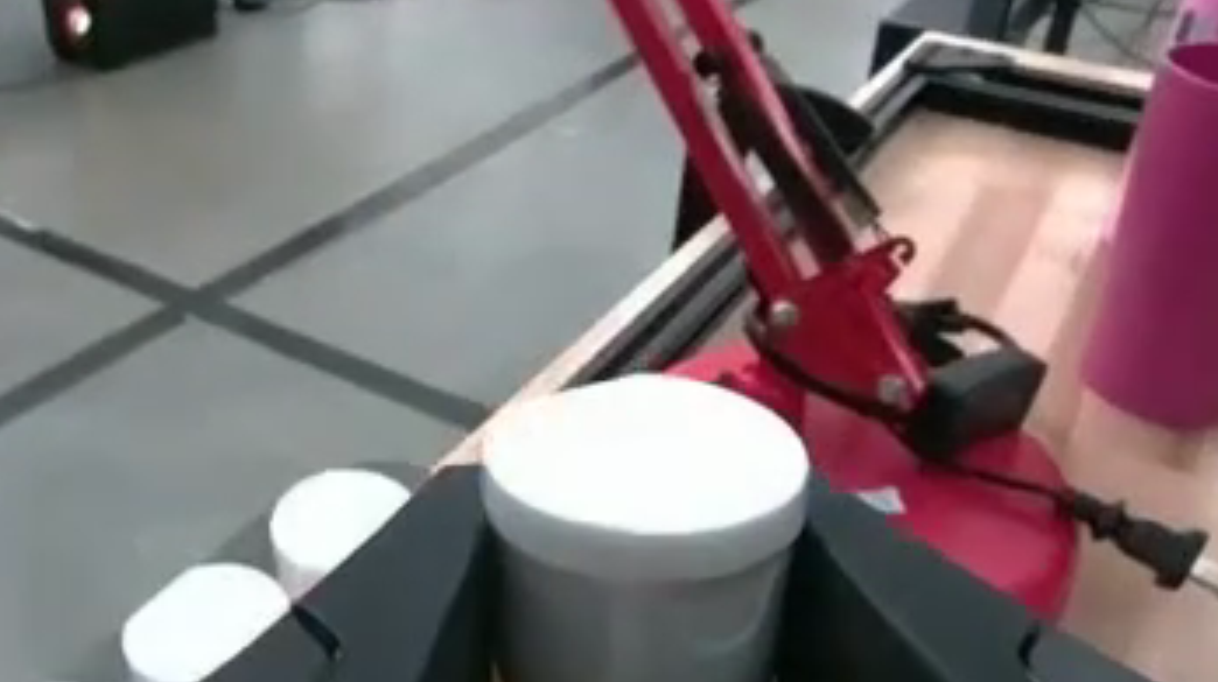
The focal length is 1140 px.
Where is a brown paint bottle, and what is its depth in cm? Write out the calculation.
Position in the image: (642, 466)
Opposite edges: (502, 669), (768, 677)
Size in pixels = √((768 − 502)² + (677 − 669)²) = 266 px
True size ≈ 2.2 cm
Distance = focal length × true size / size in pixels = 1140 × 2.2 / 266 = 9.4 cm
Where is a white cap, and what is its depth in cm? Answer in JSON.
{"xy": [330, 512], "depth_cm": 20.9}
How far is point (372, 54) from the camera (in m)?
3.457
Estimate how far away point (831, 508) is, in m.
0.095
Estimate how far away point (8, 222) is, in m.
2.419
